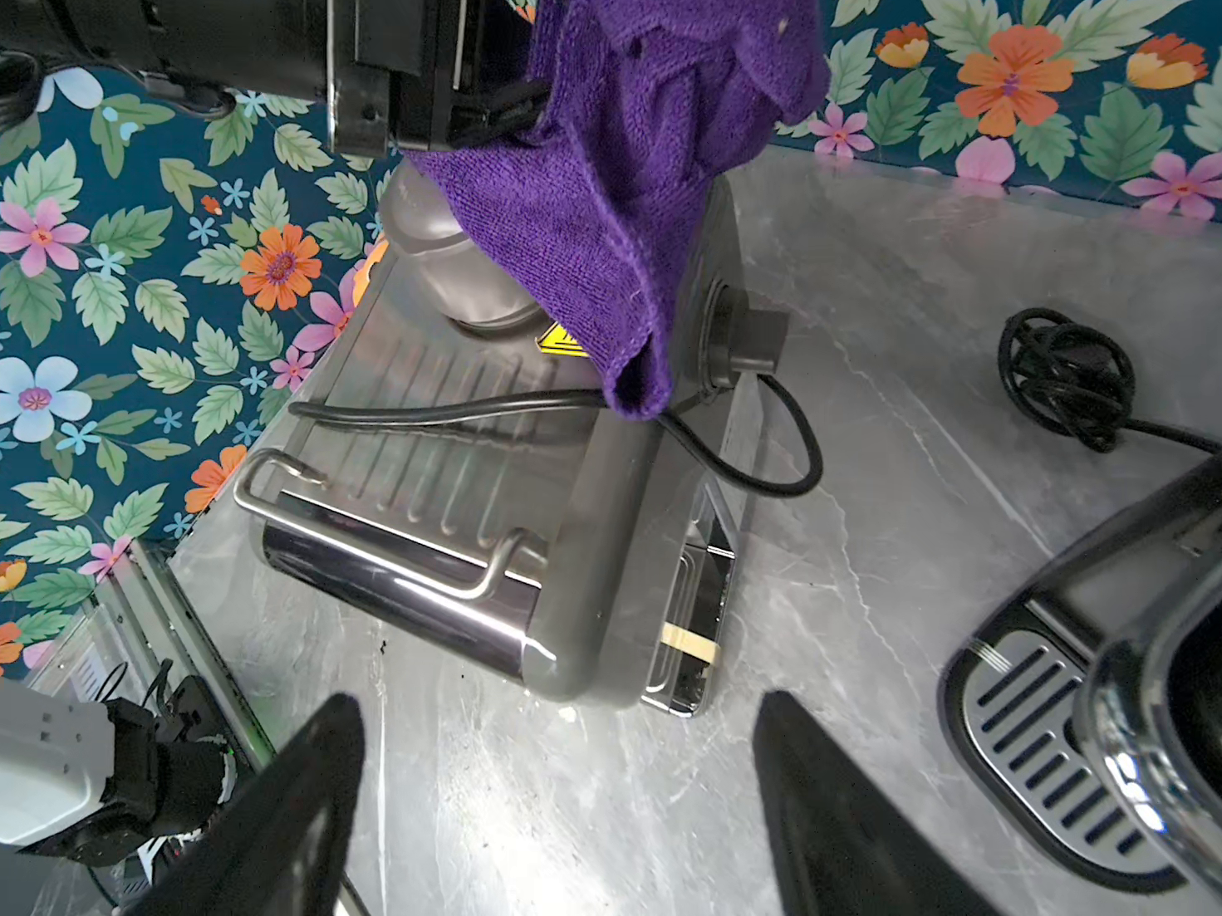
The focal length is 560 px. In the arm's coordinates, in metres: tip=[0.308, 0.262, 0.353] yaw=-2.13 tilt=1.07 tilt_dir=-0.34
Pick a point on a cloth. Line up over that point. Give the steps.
Cloth: at (652, 137)
Where the gripper would land: (740, 773)
Offset right in the picture: about 0.031 m, after correcting for the viewing angle (in raw pixels, the point is left of the landing spot)
Offset up in the picture: about 0.144 m
Picture right, in the arm's axes = (cos(yaw), sin(yaw)) = (cos(-2.13), sin(-2.13)) = (-0.531, -0.848)
Picture up, in the arm's axes = (-sin(yaw), cos(yaw)) = (0.848, -0.531)
Move = offset right * picture right + offset up * picture up = 0.031 * (-0.531, -0.848) + 0.144 * (0.848, -0.531) = (0.106, -0.103) m
Goal = tip + move = (0.308, 0.262) + (0.106, -0.103) = (0.414, 0.159) m
Distance to move = sqrt(0.106^2 + (-0.103)^2) = 0.148 m
Lined up to begin with (within 0.02 m)? 0.148 >= 0.02, so no
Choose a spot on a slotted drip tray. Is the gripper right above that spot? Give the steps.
Slotted drip tray: at (1046, 721)
Where the gripper would land: (740, 773)
Offset right in the picture: about 0.164 m
Offset up in the picture: about 0.021 m
Picture right, in the arm's axes = (cos(yaw), sin(yaw)) = (cos(-2.13), sin(-2.13)) = (-0.531, -0.848)
Picture up, in the arm's axes = (-sin(yaw), cos(yaw)) = (0.848, -0.531)
Move = offset right * picture right + offset up * picture up = 0.164 * (-0.531, -0.848) + 0.021 * (0.848, -0.531) = (-0.069, -0.150) m
Goal = tip + move = (0.308, 0.262) + (-0.069, -0.150) = (0.239, 0.112) m
Distance to move = sqrt((-0.069)^2 + (-0.150)^2) = 0.165 m
Lined up (within 0.02 m)? 0.165 >= 0.02, so no
